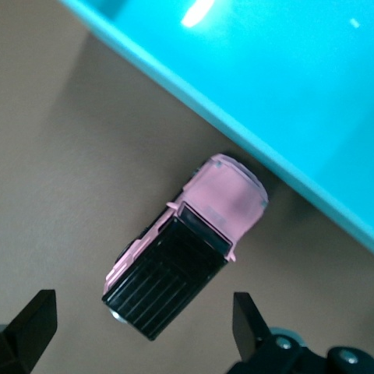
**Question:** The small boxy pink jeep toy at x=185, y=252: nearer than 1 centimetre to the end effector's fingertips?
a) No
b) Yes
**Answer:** a)

